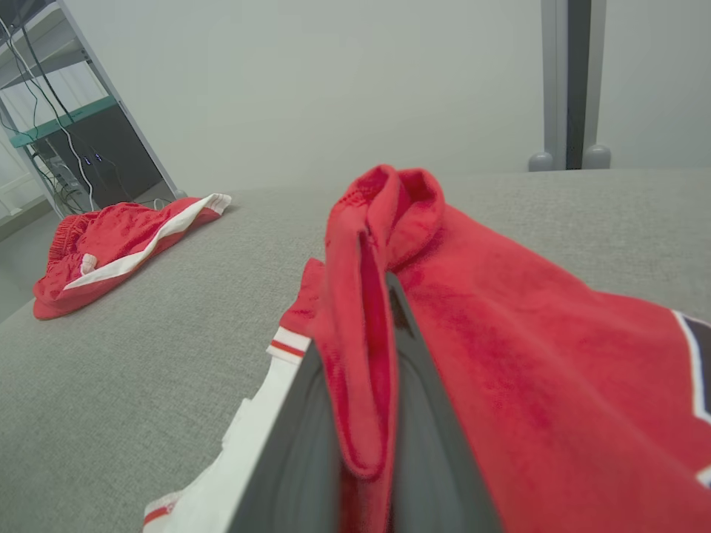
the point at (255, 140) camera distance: 0.921 meters.
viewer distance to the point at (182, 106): 0.963 meters.
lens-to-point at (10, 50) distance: 1.312 meters.
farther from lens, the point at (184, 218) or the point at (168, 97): The point at (168, 97).
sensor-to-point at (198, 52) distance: 0.839 meters.
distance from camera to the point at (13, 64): 1.524 meters.
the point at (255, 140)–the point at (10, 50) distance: 1.146 meters.
